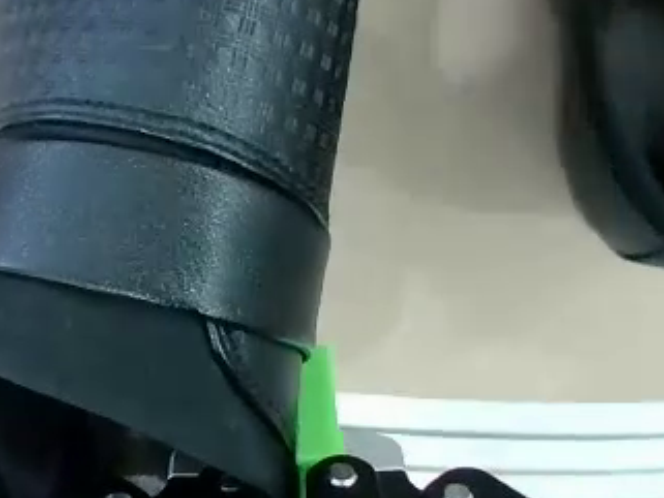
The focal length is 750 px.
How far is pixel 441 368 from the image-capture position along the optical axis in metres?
0.326

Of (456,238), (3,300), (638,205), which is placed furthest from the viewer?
(456,238)

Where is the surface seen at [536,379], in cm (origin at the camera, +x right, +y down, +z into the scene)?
(9.1, 5.9, 32.4)

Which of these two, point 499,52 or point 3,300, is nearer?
point 3,300

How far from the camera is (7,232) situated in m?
0.094

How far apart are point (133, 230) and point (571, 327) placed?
0.845ft

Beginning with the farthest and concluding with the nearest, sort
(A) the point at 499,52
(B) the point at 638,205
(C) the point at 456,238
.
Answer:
1. (C) the point at 456,238
2. (A) the point at 499,52
3. (B) the point at 638,205

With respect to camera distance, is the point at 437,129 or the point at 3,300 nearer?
the point at 3,300

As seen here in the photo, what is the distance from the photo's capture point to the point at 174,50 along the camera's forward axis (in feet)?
0.320

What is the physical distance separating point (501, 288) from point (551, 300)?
2.3cm

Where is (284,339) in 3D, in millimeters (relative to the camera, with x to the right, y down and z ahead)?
(-7, 13, 106)

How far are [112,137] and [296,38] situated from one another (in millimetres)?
31

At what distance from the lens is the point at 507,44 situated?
0.275 m

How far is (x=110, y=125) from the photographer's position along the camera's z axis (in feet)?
0.315

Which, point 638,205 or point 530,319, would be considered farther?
point 530,319

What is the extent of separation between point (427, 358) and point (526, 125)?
10.9 centimetres

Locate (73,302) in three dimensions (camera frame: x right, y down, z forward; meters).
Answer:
(-0.033, 0.007, 0.093)

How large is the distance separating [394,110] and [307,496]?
0.203m

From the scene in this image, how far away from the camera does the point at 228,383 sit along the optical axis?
0.099m

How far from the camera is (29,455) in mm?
119

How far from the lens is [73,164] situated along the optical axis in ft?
0.312

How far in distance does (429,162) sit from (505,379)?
0.105 metres

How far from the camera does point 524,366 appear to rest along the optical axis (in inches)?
12.68
